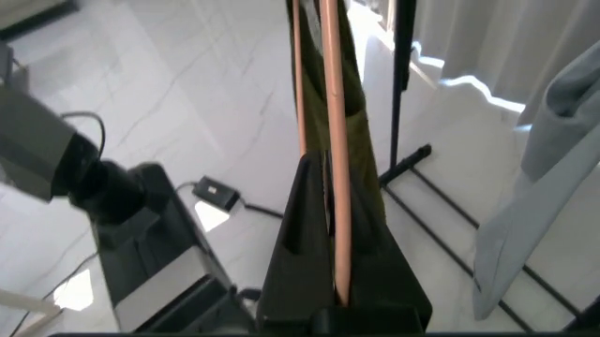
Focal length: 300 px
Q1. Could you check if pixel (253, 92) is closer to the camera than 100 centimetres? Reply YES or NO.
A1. NO

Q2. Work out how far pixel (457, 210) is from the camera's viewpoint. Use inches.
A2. Roughly 44.0 inches

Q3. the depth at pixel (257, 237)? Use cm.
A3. Roughly 122.9 centimetres

